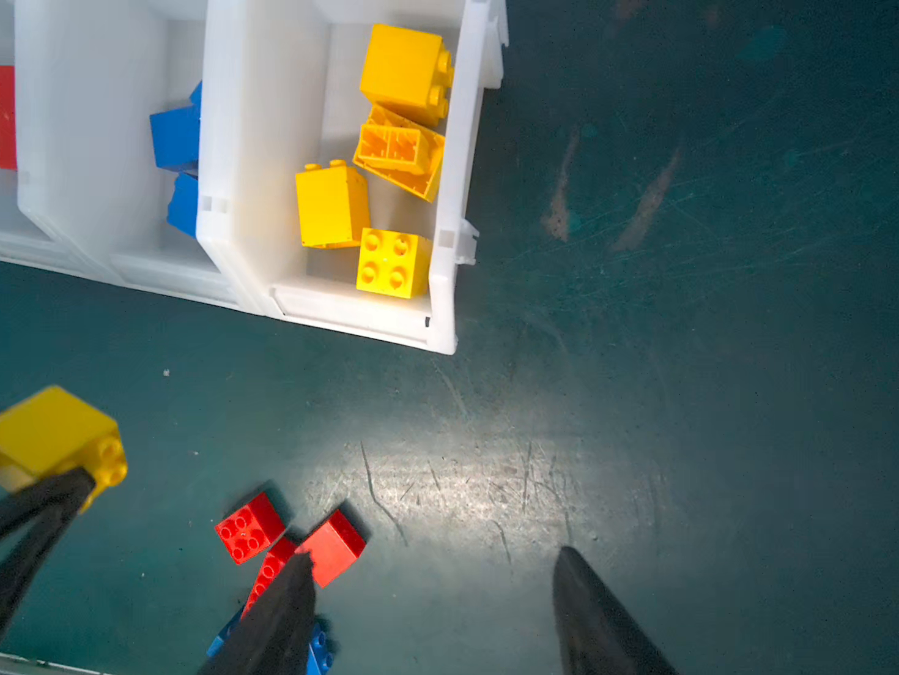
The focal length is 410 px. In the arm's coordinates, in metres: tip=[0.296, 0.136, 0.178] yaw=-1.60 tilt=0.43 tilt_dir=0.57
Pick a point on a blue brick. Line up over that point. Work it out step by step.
Blue brick: pixel (183, 205)
Going straight down, the gripper lands at: (491, 412)
Offset right in the picture ≈ -0.189 m
Offset up in the picture ≈ 0.119 m
Picture right, in the arm's axes = (cos(yaw), sin(yaw)) = (cos(-1.60), sin(-1.60)) = (-0.029, -1.000)
Picture up, in the arm's axes = (-sin(yaw), cos(yaw)) = (1.000, -0.029)
Move = offset right · picture right + offset up · picture up = -0.189 · (-0.029, -1.000) + 0.119 · (1.000, -0.029) = (0.124, 0.186) m
Target = tip + move = (0.296, 0.136) + (0.124, 0.186) = (0.420, 0.322) m
Length of the move = √(0.124² + 0.186²) = 0.224 m
Lined up before moving (within 0.02 m)? 0.224 ≥ 0.02, so no
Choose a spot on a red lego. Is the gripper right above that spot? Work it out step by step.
Red lego: pixel (248, 531)
Going straight down, the gripper lands at: (491, 412)
Offset right in the picture ≈ -0.167 m
Offset up in the picture ≈ -0.089 m
Picture right, in the arm's axes = (cos(yaw), sin(yaw)) = (cos(-1.60), sin(-1.60)) = (-0.029, -1.000)
Picture up, in the arm's axes = (-sin(yaw), cos(yaw)) = (1.000, -0.029)
Move = offset right · picture right + offset up · picture up = -0.167 · (-0.029, -1.000) + (-0.089) · (1.000, -0.029) = (-0.084, 0.170) m
Target = tip + move = (0.296, 0.136) + (-0.084, 0.170) = (0.212, 0.306) m
Length of the move = √((-0.084)² + 0.170²) = 0.190 m
Lined up (within 0.02 m)? 0.190 ≥ 0.02, so no
